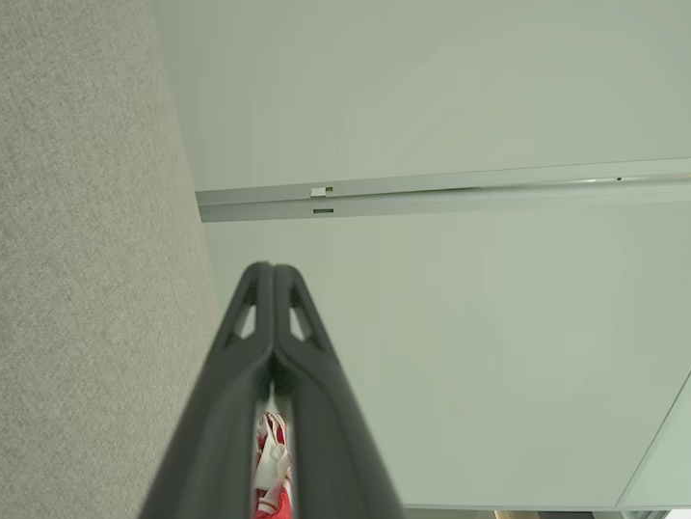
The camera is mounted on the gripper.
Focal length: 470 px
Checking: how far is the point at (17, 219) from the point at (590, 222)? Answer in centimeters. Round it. 85
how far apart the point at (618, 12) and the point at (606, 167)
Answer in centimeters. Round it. 22
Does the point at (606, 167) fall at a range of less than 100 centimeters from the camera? Yes.
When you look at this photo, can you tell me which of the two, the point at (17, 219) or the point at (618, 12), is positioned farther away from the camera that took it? point at (618, 12)
